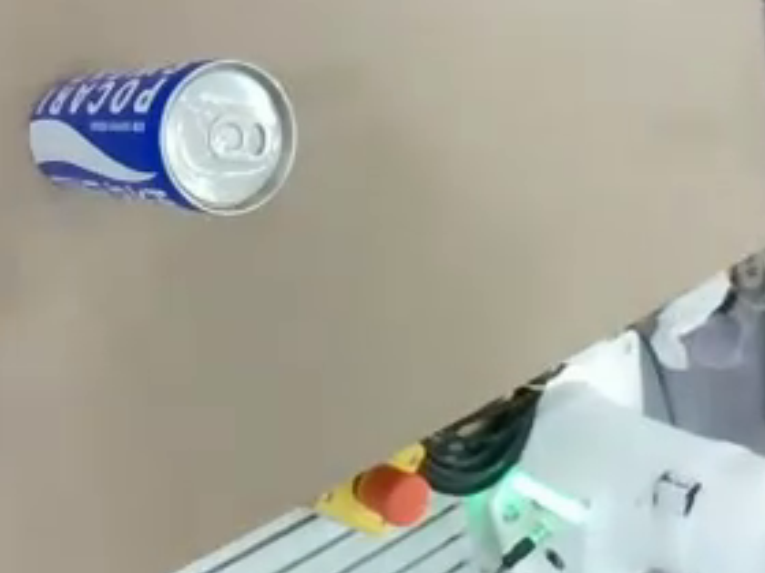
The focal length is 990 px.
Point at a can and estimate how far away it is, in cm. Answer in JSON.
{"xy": [165, 137], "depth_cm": 30.8}
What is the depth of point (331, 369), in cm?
53.3
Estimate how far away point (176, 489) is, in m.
0.500
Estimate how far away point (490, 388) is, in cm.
60.2
